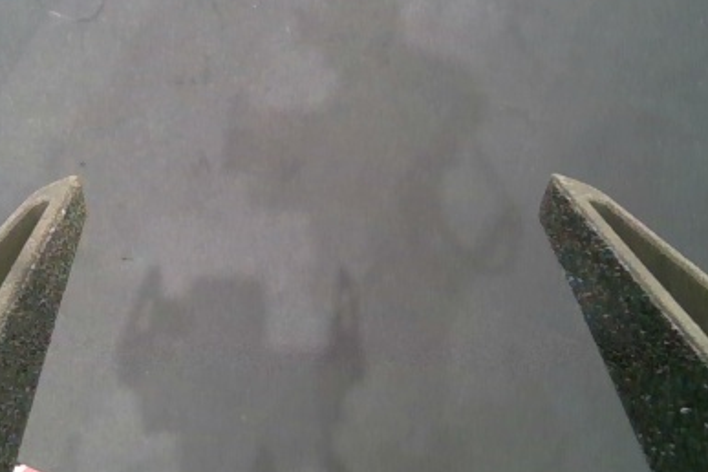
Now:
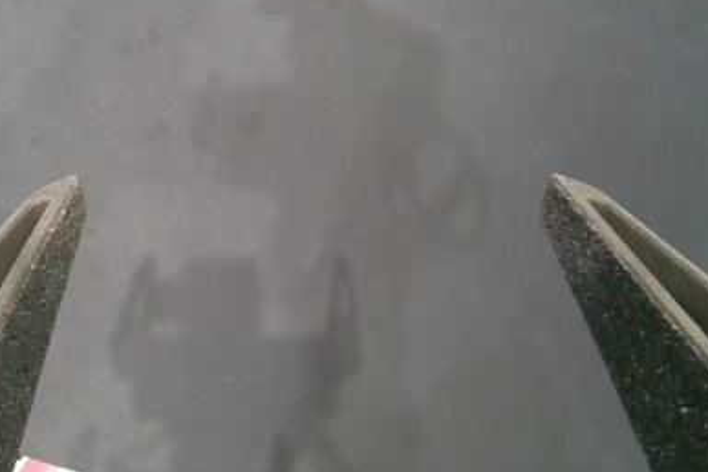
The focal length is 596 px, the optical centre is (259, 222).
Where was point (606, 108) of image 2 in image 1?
[642, 184]
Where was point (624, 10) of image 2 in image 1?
[668, 89]
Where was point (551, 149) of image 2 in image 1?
hidden
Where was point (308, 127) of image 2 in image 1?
[347, 175]
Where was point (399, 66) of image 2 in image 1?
[441, 125]
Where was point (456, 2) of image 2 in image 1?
[502, 68]
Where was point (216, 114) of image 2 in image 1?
[259, 155]
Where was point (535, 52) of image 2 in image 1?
[575, 122]
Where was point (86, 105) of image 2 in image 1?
[135, 134]
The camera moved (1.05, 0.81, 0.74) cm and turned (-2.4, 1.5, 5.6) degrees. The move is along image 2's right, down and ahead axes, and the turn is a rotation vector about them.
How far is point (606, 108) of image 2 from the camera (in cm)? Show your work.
In image 1: (642, 184)
Lens distortion: small
With the camera's turn undone = (642, 184) rotated by (2.4, -1.5, -5.6) degrees = (615, 124)
Shift in y = 124 - 108 = 16 px
Pixels from centre = 124 - 222 = -98 px
Depth = (focal length · move down - pixels from centre · move ahead) / shift = (596 · 0.81 - (-98) · 0.74) / 16 = (482.76 - (-72.52)) / 16 = 555.28 / 16 = 34.7 cm
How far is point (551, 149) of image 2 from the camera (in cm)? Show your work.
In image 1: hidden, so can't triangulate
Estimated depth ≈ 34.1 cm
